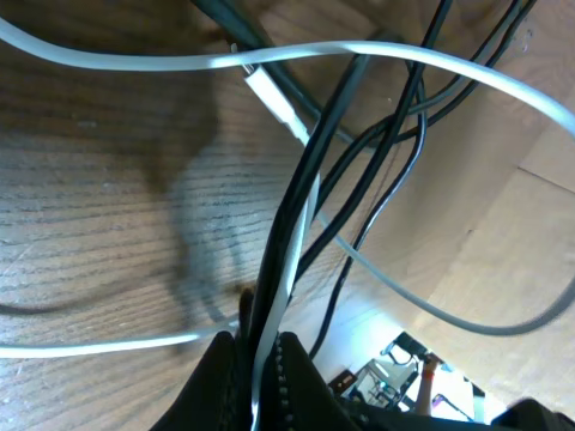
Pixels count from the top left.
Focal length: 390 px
Comparing pixel (455, 207) and pixel (278, 155), the more distant object is pixel (455, 207).
Comparing pixel (22, 152) and pixel (29, 325), the more distant object is pixel (29, 325).
Comparing pixel (217, 101) and pixel (23, 104), the more distant object is pixel (217, 101).
Pixel (22, 152) and pixel (29, 325) sit about 5 cm from each other.
The estimated depth of pixel (43, 255) from the camera is 9 cm.
In the real scene, pixel (217, 101) and pixel (23, 104) are separated by 5 cm, point to point.
Pixel (455, 207) lies at a distance from pixel (278, 155) of about 39 cm.
